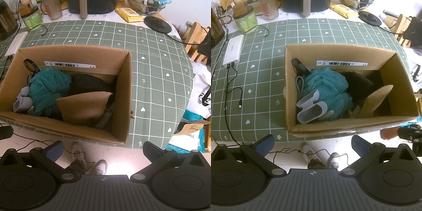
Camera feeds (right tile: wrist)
Input: Would you say the open cardboard box at (346, 128) is behind the grey soft case at (312, 108), depth-wise, from the camera's view? Write 1 for yes and 0 for no.
Output: 0
Input: I need to know: is point (231, 120) nearer the camera than point (261, 24) is? Write 1 for yes and 0 for no.
Output: 1
Input: How far is the tan cushion at (377, 99) from where the picture was taken? Answer in a sentence.
Output: The camera sees the tan cushion at (377, 99) at a depth of 0.231 m.
